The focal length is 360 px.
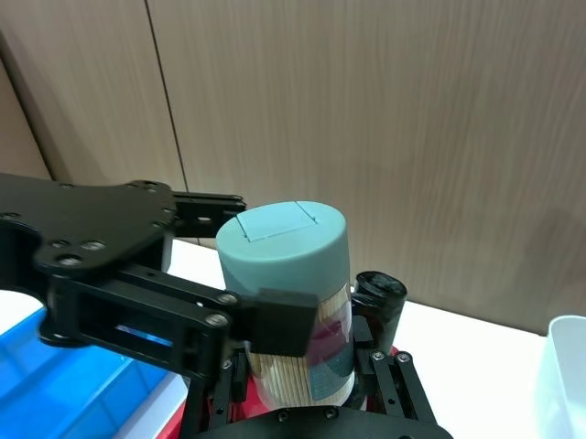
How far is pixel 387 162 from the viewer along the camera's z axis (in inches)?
17.74

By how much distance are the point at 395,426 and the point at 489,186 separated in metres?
0.372

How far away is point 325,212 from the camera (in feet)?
0.427

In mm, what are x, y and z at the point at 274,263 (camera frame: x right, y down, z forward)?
(-5, 13, 103)

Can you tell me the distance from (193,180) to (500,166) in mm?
460

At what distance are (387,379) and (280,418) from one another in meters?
0.043

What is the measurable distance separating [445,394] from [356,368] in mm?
330

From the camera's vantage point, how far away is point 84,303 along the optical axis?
0.093 m

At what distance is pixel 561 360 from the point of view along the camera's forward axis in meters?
0.353

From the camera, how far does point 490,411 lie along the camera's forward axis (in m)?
0.377

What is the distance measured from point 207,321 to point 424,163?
15.55 inches

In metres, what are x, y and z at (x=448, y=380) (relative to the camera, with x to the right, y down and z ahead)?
(0.182, 0.186, 0.415)

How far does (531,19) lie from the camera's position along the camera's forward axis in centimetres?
32.5

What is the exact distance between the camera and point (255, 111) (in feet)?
1.666

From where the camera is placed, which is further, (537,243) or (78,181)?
(78,181)

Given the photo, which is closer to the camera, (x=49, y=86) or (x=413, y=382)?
(x=413, y=382)

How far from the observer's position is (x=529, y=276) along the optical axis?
1.428 feet

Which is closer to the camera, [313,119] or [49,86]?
[313,119]

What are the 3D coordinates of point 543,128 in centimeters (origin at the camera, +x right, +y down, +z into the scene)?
(25.3, -9.2, 35.8)

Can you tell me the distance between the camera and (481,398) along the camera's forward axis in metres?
0.390

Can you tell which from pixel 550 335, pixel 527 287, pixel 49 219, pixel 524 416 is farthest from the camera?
pixel 527 287

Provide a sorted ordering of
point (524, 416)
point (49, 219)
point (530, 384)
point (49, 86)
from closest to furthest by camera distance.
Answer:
point (49, 219) → point (524, 416) → point (530, 384) → point (49, 86)

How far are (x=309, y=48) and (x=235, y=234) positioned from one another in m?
0.380
